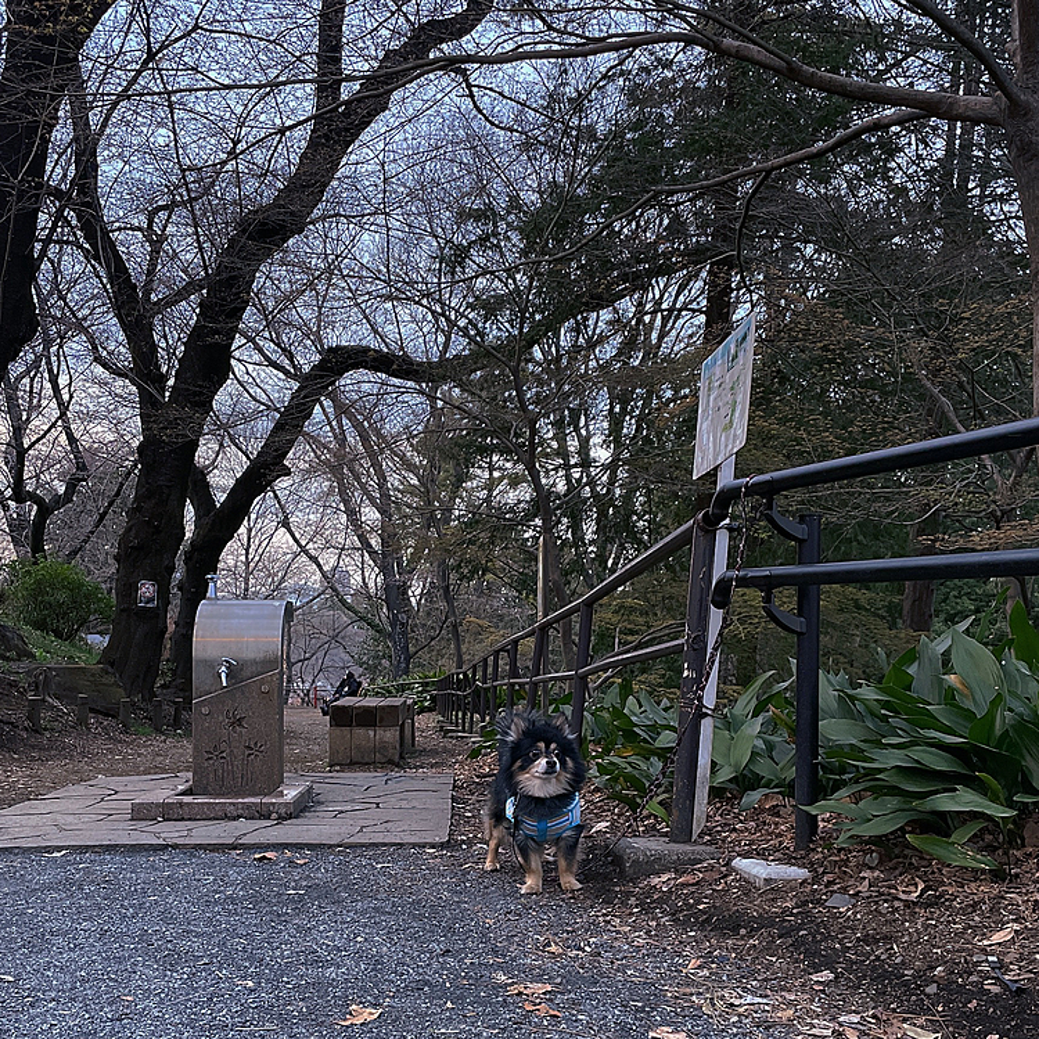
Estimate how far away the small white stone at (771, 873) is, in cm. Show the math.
Edge pixels: (731, 864), (809, 878)
Physical span ≈ 23.5 cm
Apparent span = √((809 - 731)² + (878 - 864)²) = 79 px
Focal length ≈ 1040 px
Depth = focal length · physical span / apparent span = 1040 · 23.5 / 79 = 309.4 cm
